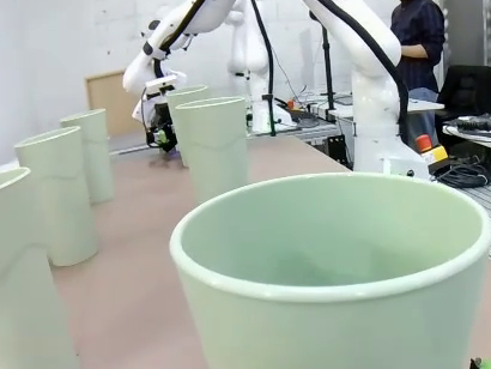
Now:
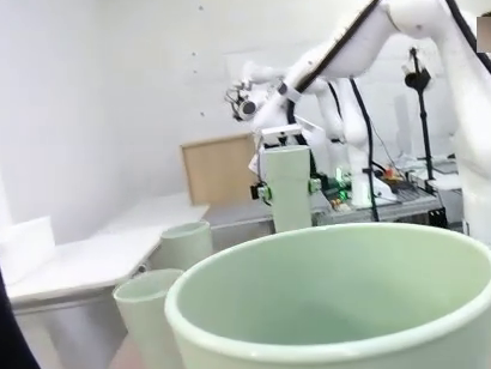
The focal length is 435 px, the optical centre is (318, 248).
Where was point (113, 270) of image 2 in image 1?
hidden
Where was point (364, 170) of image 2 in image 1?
[264, 97]
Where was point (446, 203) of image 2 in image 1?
[344, 130]
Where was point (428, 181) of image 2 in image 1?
[328, 110]
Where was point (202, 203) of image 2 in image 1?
[105, 132]
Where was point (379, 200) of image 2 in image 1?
[278, 126]
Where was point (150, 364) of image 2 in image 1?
[41, 211]
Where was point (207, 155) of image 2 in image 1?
[112, 86]
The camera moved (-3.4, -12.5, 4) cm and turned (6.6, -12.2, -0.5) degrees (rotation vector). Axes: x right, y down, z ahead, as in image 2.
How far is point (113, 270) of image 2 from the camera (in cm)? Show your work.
Match in image 1: hidden, so can't triangulate
Depth ≈ 118.0 cm
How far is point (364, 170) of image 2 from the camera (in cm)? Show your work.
Match in image 1: (264, 97)
Lens distortion: too large to triangulate
Depth ≈ 219.6 cm
